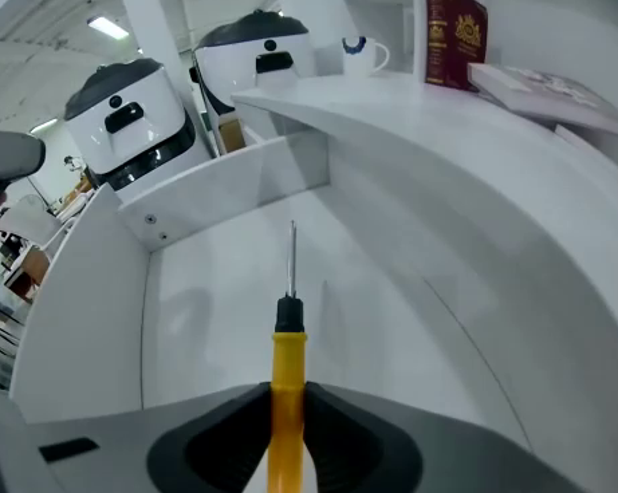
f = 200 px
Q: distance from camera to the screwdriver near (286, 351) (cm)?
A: The depth is 10 centimeters.
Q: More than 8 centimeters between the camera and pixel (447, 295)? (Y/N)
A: Y
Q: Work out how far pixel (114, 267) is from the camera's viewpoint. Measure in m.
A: Maybe 0.16 meters.
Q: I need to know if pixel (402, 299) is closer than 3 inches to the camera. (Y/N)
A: N
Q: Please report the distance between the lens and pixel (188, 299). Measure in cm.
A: Roughly 19 centimeters.
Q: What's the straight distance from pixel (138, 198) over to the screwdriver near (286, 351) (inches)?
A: ~10 inches
